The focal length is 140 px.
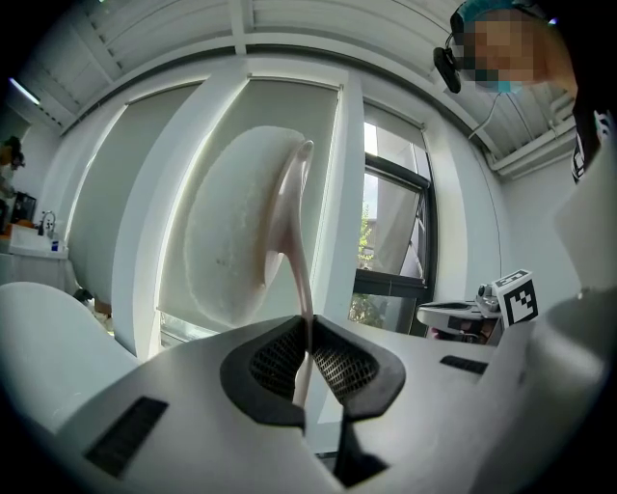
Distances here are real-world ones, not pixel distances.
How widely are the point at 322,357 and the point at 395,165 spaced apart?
133.8 cm

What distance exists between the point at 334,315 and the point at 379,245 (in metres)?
0.772

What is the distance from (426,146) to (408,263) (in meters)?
1.152

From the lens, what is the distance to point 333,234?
0.559m

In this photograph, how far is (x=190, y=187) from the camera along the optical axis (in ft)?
2.167

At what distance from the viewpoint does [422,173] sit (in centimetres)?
104.7

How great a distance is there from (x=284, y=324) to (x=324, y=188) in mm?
769

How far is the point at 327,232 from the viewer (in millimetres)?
632

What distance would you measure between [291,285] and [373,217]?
0.807m

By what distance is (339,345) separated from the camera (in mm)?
72

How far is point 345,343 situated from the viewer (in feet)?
0.222

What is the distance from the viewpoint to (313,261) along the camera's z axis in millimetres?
703

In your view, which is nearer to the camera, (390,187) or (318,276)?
(318,276)

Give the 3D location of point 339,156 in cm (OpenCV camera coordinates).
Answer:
(15.0, -43.7, 63.5)

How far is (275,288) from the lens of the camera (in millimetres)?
667

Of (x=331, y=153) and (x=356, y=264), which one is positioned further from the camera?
(x=331, y=153)

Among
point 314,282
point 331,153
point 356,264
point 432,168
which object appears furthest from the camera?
point 432,168

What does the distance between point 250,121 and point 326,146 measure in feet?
1.799

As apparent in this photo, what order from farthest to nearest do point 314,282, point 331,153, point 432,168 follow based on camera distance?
1. point 432,168
2. point 331,153
3. point 314,282

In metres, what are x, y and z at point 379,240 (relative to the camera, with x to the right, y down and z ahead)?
(0.545, -0.045, 1.064)

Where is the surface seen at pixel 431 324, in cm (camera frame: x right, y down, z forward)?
(19.1, 12.3, 17.2)

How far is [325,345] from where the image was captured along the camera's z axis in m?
0.085

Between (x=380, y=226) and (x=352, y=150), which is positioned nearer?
(x=352, y=150)
